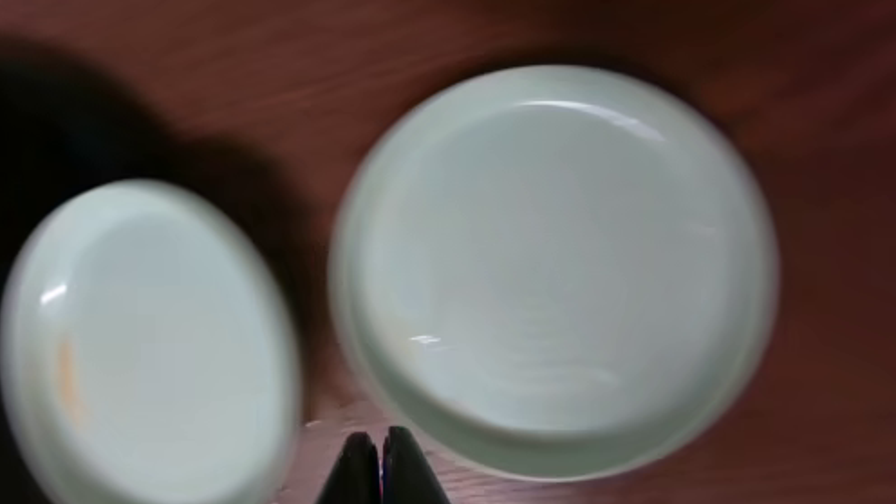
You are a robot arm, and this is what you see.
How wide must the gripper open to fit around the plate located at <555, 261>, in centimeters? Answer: 19.3
